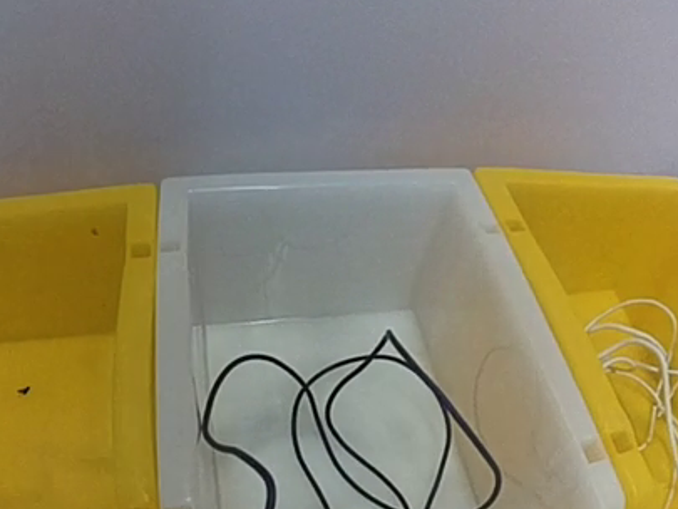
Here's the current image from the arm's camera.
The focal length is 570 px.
> How far does the camera sit from the spot at pixel (x=576, y=163)?
That's 305 mm.
> Is it the case that the spot at pixel (x=382, y=133) is closer to the camera than the spot at pixel (x=554, y=146)?
yep
> Camera-to-spot at pixel (x=235, y=390) range?
I'd estimate 228 mm.
> what's the real distance the spot at pixel (x=633, y=233) to the spot at pixel (x=551, y=375)
approx 125 mm
> Which of the spot at pixel (x=551, y=375) and the spot at pixel (x=633, y=233) is at the front, depth-wise?
the spot at pixel (x=551, y=375)
> The spot at pixel (x=292, y=290) — depth?
Close to 240 mm.
> Taking depth into account, what's the distance between the spot at pixel (x=554, y=146) and the spot at pixel (x=292, y=290)?
Roughly 164 mm.
